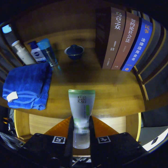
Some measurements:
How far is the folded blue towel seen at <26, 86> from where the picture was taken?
178 mm
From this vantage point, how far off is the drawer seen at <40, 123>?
279 mm
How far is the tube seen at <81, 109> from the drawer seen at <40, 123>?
313 mm
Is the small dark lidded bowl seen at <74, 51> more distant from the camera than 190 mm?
Yes
